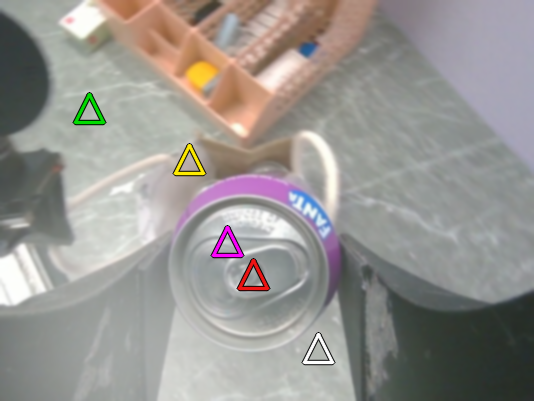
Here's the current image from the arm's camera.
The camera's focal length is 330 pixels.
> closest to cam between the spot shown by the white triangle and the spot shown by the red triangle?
the spot shown by the red triangle
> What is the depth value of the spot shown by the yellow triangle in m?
0.395 meters
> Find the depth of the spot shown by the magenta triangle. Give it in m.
0.110 meters
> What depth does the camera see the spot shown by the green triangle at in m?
0.545 meters
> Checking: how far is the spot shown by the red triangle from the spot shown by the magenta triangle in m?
0.014 meters
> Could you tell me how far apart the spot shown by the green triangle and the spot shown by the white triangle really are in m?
0.516 meters
